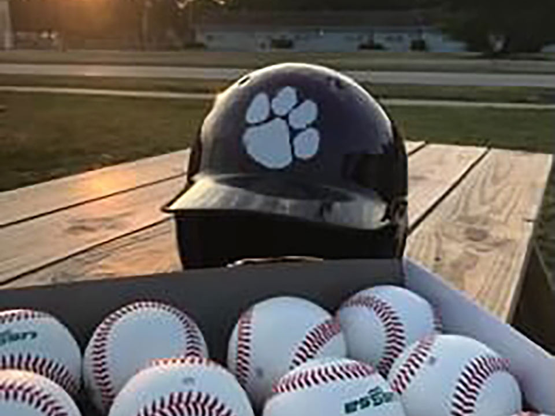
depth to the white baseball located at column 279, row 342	90.9 cm
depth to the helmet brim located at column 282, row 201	112.3 cm
